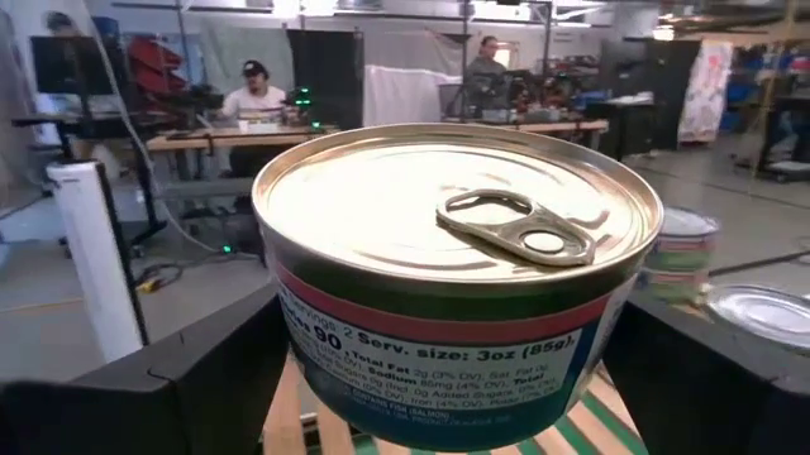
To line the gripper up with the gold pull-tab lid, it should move 0.6 inches right and 1.0 inches up.
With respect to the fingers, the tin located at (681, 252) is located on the right.
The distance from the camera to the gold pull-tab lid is 3.2 inches.
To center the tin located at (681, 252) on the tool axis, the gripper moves 8.5 inches right and 3.0 inches down.
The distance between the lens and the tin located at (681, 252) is 13.3 inches.
